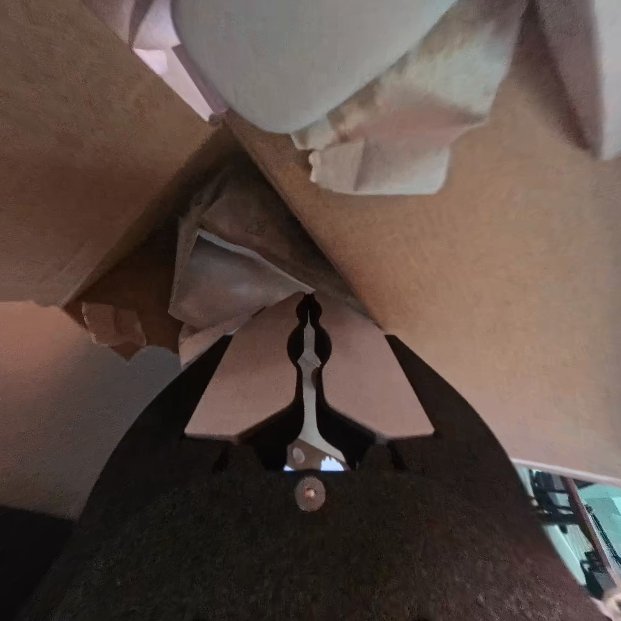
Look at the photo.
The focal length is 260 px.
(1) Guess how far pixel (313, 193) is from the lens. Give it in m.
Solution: Estimated at 0.07 metres.
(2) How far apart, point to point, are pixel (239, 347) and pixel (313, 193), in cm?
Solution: roughly 5 centimetres
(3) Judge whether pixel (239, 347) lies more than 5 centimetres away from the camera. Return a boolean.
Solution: true
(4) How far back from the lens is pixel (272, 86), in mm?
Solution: 40 millimetres or so.
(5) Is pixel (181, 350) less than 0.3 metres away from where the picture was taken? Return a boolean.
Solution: true
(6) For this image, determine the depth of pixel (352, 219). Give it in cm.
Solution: 7 centimetres from the camera.
